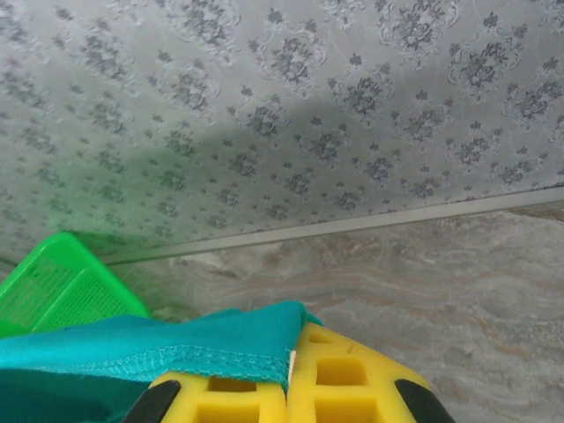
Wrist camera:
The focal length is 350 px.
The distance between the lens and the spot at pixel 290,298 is 53 centimeters.
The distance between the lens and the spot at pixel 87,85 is 37 centimeters.
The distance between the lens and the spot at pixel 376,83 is 35 centimeters.
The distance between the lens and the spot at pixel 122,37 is 32 centimeters.
